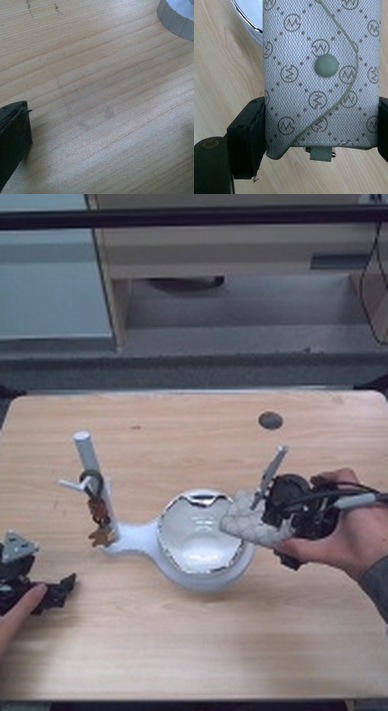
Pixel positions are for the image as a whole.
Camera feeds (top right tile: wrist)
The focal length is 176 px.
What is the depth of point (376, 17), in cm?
8.0
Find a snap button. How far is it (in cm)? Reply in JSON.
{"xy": [322, 73], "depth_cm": 7.9}
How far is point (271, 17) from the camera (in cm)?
7.9
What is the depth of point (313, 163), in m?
0.272
